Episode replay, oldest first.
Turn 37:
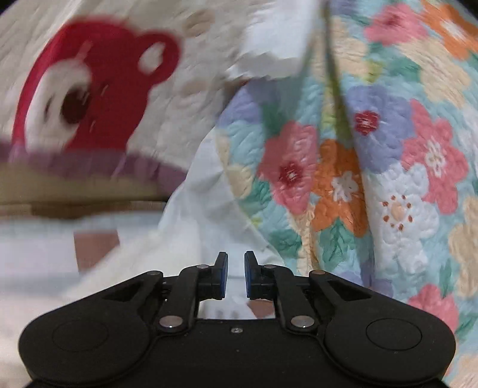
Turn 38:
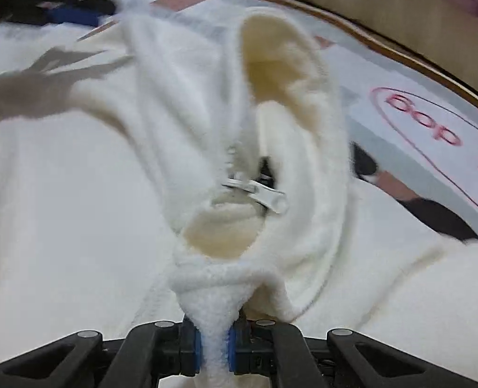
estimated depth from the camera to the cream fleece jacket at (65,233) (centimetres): 21.4
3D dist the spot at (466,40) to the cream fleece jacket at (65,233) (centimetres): 45.3
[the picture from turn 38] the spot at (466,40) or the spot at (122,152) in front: spot at (122,152)
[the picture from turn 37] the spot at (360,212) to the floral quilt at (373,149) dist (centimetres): 11.1
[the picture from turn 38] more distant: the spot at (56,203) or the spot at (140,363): spot at (56,203)
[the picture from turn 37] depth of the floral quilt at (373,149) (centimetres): 29.5
